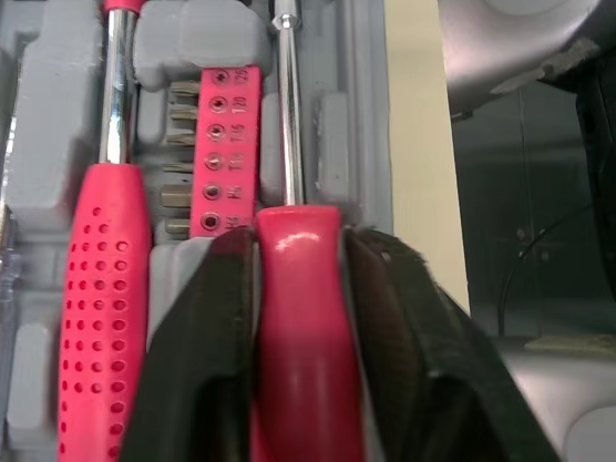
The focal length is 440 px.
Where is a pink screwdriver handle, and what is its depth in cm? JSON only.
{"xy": [104, 311], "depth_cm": 10.4}
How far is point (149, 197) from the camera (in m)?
0.117
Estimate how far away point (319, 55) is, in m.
0.122
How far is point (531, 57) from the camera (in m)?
0.226
